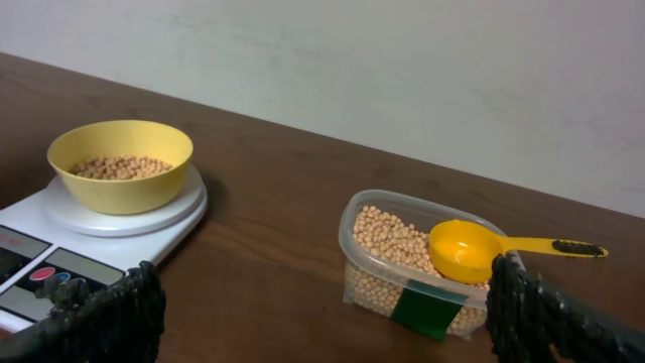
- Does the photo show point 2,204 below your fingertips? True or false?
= False.
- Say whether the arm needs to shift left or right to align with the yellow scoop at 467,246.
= right
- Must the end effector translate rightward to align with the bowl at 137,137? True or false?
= False.
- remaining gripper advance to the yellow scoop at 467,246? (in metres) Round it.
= 0.19
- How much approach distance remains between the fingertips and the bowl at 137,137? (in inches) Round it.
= 10
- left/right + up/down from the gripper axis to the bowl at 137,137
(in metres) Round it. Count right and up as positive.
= (-0.20, -0.03)
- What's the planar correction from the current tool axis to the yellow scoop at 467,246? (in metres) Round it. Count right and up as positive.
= (0.14, -0.12)
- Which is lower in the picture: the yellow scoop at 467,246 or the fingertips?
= The fingertips.
